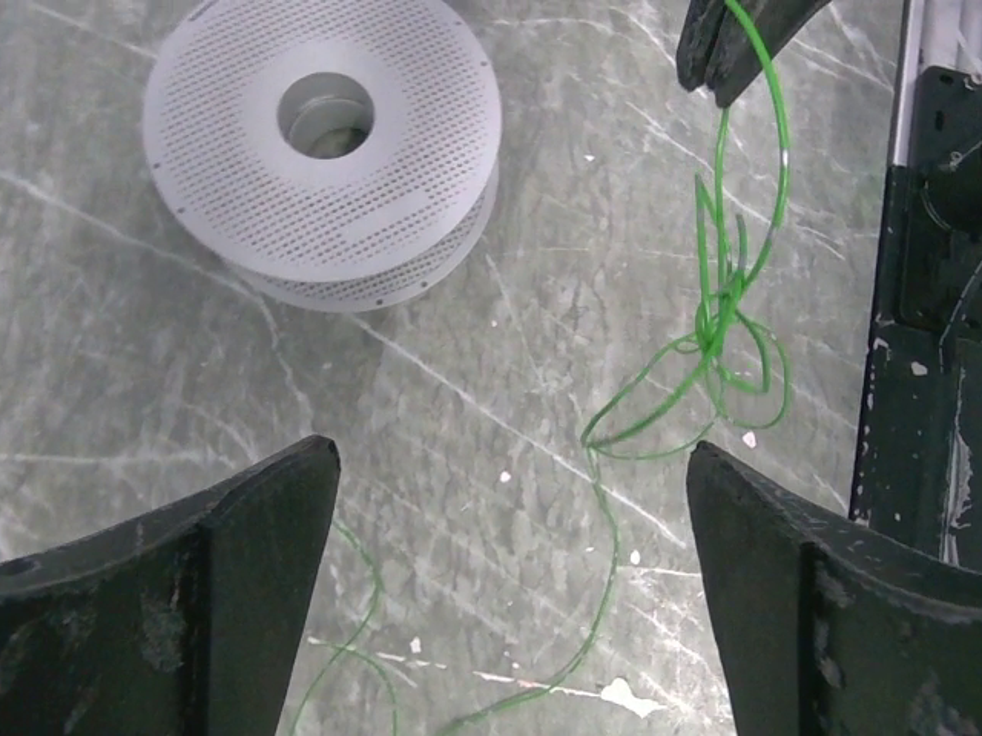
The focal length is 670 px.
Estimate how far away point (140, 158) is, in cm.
42.8
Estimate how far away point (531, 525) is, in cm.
41.0
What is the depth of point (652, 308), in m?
0.441
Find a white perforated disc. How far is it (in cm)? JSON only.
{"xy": [269, 65], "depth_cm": 37.7}
